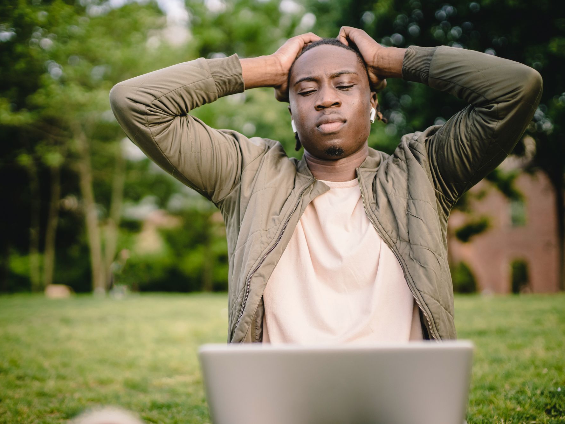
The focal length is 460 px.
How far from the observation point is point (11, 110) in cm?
1561

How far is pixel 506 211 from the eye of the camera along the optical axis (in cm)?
2573

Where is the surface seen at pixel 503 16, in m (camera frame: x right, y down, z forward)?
(3.90, -3.44, 7.99)

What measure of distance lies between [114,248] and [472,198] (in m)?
14.9

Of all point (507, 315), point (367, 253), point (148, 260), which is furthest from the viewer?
point (148, 260)

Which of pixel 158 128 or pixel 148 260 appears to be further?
pixel 148 260

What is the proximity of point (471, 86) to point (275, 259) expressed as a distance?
1.27 meters

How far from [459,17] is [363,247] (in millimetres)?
8399

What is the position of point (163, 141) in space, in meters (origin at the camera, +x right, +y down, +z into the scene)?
(-0.60, -0.36, 2.32)

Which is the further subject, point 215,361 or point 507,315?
point 507,315

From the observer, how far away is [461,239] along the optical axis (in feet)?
64.1

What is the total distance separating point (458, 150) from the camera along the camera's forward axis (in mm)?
2230

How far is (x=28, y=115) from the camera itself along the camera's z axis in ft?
49.9

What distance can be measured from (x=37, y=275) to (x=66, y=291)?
5181 millimetres

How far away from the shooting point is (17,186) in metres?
20.3

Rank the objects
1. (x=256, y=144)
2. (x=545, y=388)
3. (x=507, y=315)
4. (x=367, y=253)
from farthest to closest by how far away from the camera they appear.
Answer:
1. (x=507, y=315)
2. (x=545, y=388)
3. (x=256, y=144)
4. (x=367, y=253)

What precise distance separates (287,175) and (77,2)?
16.1 meters

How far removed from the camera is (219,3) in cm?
2166

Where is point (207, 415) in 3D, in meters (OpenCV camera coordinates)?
(-0.54, 1.46, 3.27)

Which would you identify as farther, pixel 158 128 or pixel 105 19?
pixel 105 19

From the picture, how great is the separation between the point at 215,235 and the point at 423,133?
23.2 m

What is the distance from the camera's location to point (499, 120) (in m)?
2.15

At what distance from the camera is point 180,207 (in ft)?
81.8
